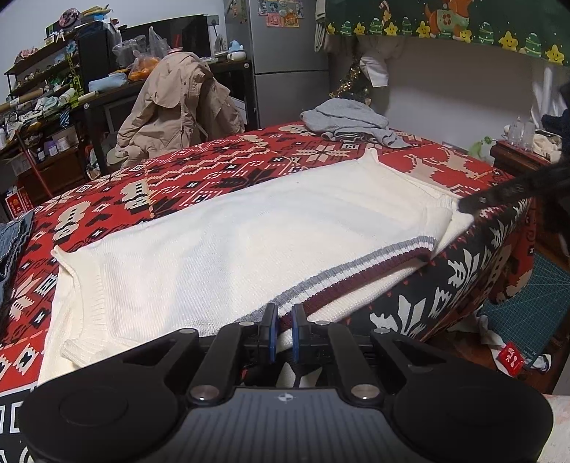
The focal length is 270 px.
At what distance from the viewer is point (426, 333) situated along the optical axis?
0.188m

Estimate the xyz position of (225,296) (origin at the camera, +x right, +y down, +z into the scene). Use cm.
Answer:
(-4.1, 4.4, 18.0)

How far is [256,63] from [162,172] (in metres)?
1.241

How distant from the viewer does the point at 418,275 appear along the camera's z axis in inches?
7.74

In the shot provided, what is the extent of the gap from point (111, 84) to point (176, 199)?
51.36 inches

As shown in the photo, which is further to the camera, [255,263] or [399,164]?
[399,164]

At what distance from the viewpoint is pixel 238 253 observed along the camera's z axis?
217 millimetres

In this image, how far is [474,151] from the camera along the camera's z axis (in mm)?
920

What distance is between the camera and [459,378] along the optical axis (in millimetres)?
55

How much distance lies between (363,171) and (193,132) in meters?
0.797

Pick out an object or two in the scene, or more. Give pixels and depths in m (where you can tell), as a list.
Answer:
- wooden nightstand (518,154)
- cream knit sweater vest (250,242): 0.227 m
- beige coat (177,103): 0.849 m
- crumpled grey garment (353,123): 0.521 m

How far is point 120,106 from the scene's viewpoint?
1418mm

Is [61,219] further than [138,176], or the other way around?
[138,176]

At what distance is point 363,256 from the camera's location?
20.7cm

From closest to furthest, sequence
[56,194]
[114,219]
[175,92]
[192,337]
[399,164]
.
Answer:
[192,337]
[114,219]
[399,164]
[175,92]
[56,194]

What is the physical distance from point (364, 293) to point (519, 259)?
0.451 m

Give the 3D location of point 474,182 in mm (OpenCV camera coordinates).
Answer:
(291, -81, 340)

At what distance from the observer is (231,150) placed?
515mm
